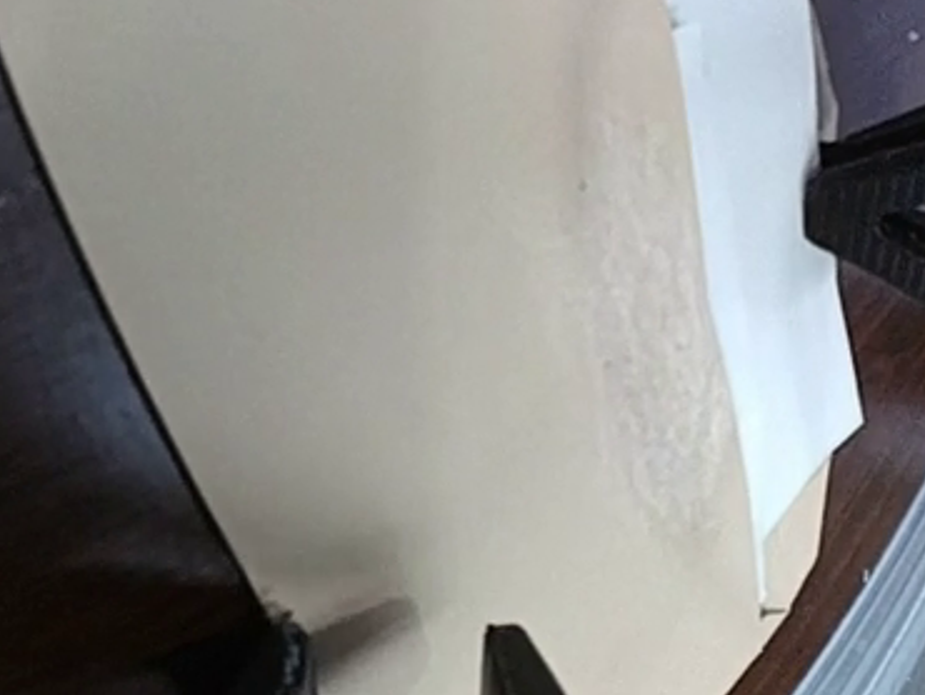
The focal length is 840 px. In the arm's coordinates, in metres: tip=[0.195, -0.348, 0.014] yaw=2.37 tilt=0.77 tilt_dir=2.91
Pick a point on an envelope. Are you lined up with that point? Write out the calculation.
Envelope: at (321, 101)
Going straight down, the gripper lands at: (358, 635)
Error right in the image ≈ -0.006 m
Error up in the image ≈ 0.067 m
Image right, in the arm's axes = (cos(yaw), sin(yaw)) = (cos(2.37), sin(2.37)) = (-0.717, 0.697)
Image up, in the arm's axes = (-sin(yaw), cos(yaw)) = (-0.697, -0.717)
Move = error right × image right + error up × image up = -0.006 × (-0.717, 0.697) + 0.067 × (-0.697, -0.717) = (-0.042, -0.052) m
Goal = tip + move = (0.195, -0.348) + (-0.042, -0.052) = (0.153, -0.400) m
Length of the move = √((-0.042)² + (-0.052)²) = 0.067 m
Lined up (within 0.02 m)? 0.067 ≥ 0.02, so no
